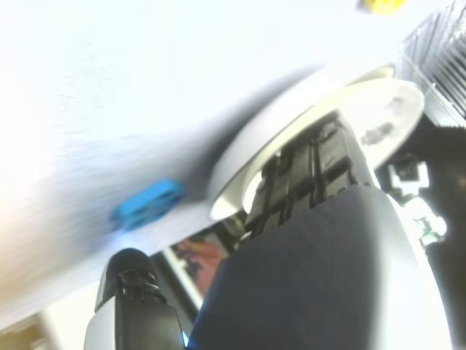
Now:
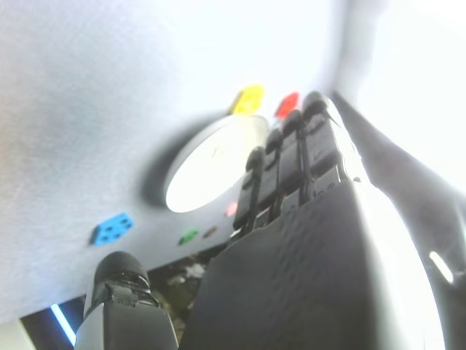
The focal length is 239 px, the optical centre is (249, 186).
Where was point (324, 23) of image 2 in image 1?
out of view
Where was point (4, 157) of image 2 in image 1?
out of view
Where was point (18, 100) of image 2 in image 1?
out of view
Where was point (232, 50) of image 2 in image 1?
out of view
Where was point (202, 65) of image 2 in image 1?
out of view
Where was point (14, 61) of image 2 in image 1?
out of view
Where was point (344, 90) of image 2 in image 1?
out of view
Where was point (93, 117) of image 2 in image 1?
out of view
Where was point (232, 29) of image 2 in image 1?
out of view
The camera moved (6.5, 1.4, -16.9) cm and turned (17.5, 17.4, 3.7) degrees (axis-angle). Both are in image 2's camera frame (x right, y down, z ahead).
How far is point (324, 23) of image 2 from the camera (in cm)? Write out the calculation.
Match in image 1: out of view, so can't triangulate
Estimated depth ~ 32.3 cm
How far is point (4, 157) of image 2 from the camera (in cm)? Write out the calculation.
Match in image 1: out of view, so can't triangulate
Estimated depth ~ 14.4 cm
